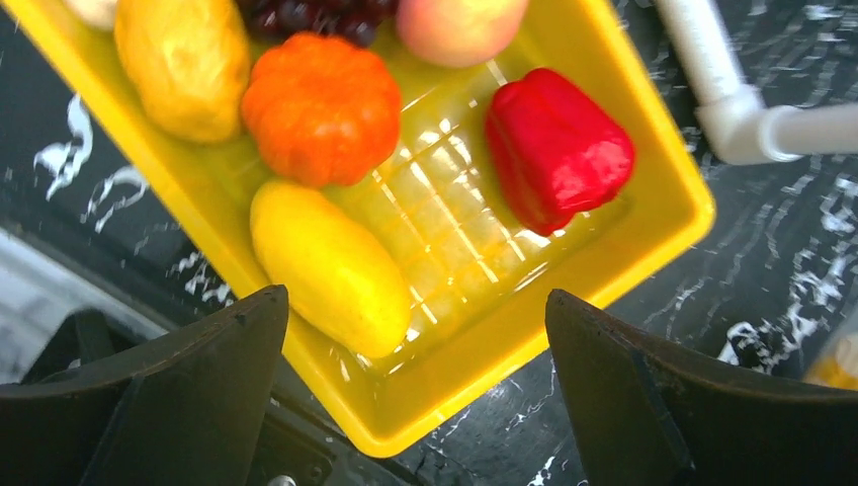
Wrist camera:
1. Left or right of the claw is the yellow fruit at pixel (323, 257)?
left
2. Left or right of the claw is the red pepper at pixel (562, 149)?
right
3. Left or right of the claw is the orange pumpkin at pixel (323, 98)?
left
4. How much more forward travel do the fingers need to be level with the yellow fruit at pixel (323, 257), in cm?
6.0 centimeters
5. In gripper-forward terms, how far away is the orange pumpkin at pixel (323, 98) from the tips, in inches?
4.3 inches
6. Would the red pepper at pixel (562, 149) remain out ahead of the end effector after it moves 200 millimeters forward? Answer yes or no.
no
